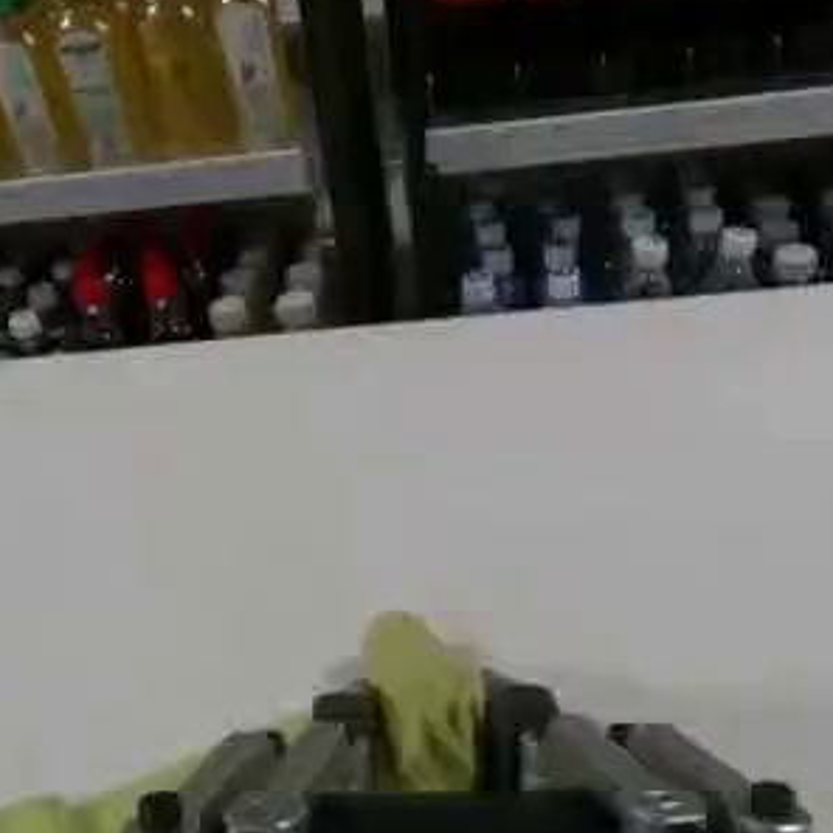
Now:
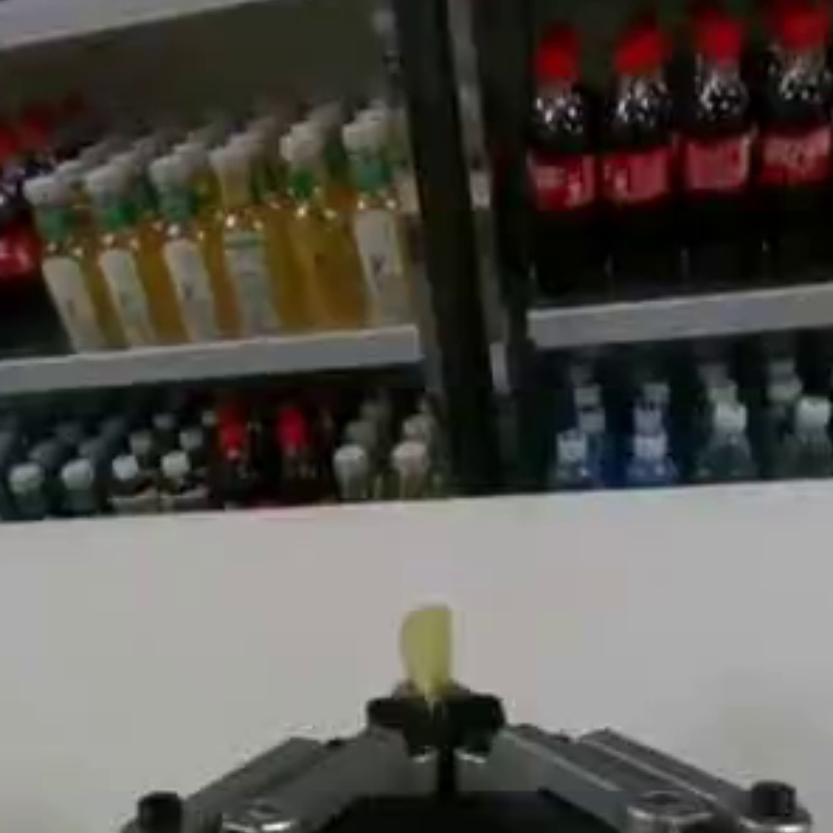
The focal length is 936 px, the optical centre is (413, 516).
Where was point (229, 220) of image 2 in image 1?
[64, 19]
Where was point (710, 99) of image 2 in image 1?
out of view
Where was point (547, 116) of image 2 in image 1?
out of view
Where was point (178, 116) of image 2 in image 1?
out of view
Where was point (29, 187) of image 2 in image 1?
out of view
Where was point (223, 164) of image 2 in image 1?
out of view
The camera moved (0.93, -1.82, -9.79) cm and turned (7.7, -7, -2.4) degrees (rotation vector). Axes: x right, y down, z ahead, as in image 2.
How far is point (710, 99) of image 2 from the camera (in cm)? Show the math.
In image 1: out of view, so can't triangulate
Depth by eye ≈ 85.2 cm
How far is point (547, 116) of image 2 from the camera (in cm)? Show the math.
In image 1: out of view, so can't triangulate
Depth by eye ≈ 87.8 cm
